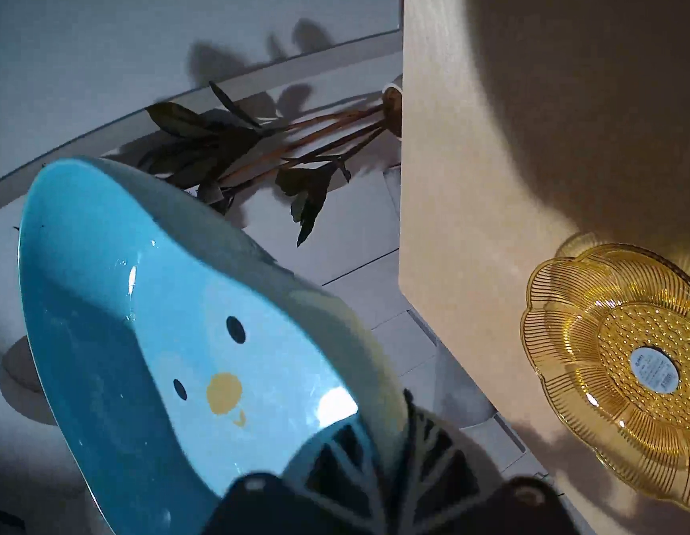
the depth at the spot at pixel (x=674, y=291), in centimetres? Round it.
20 centimetres, roughly.
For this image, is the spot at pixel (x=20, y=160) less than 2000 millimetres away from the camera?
yes
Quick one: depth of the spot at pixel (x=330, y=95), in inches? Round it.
Depth: 55 inches.
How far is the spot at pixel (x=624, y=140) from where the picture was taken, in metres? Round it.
About 0.20 metres from the camera.
